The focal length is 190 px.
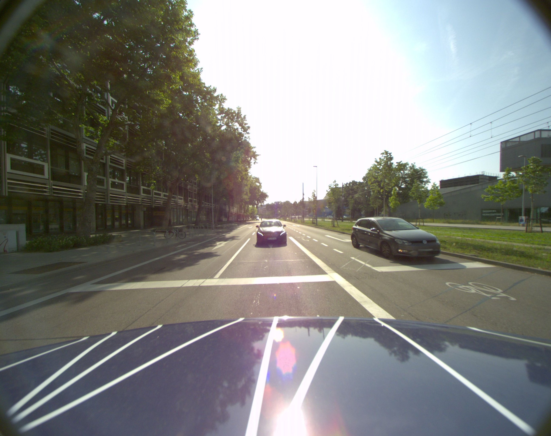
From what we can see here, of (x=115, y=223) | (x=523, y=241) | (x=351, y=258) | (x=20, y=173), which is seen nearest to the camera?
(x=351, y=258)

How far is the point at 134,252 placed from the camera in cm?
1009

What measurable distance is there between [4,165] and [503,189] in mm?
51028

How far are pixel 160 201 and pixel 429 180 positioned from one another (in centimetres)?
7910

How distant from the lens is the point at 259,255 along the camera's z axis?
876cm

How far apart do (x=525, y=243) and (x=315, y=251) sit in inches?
397

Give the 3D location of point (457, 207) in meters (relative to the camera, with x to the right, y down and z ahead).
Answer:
(36.95, -2.67, 39.41)

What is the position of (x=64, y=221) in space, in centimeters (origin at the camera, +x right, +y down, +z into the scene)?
(-2077, 15, 1899)

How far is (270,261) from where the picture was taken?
7499mm

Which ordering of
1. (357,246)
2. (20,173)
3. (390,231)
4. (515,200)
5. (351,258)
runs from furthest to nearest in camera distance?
(515,200) → (20,173) → (357,246) → (390,231) → (351,258)

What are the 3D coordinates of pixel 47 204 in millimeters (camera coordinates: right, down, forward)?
(-20508, -1406, 17302)

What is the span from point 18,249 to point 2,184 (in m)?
5.37

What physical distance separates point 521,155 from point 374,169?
3365 cm

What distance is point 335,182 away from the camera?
78.6 ft

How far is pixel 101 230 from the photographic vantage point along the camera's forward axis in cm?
2204

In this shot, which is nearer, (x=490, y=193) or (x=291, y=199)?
(x=490, y=193)

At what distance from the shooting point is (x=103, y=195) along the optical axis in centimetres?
1957

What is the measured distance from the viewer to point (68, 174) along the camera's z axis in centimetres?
1643

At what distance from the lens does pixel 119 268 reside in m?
7.13

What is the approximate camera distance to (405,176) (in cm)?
6848

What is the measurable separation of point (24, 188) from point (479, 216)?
191 feet

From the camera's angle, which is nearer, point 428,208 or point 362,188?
point 428,208

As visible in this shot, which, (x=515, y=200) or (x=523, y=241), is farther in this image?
(x=515, y=200)
